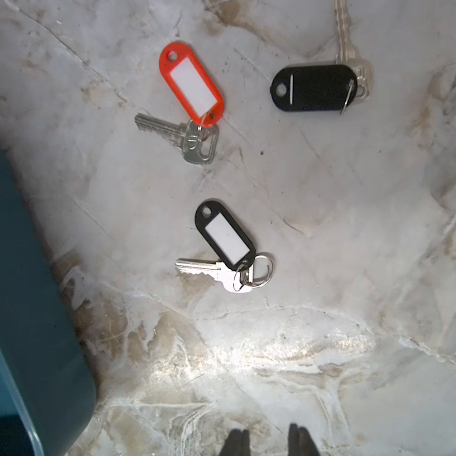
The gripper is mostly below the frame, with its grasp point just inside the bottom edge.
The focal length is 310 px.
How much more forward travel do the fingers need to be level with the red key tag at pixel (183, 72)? 0.146 metres.
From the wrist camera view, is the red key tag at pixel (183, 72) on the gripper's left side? Yes.
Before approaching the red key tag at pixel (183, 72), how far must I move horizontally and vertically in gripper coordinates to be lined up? Left by 0.053 metres, up by 0.105 metres.
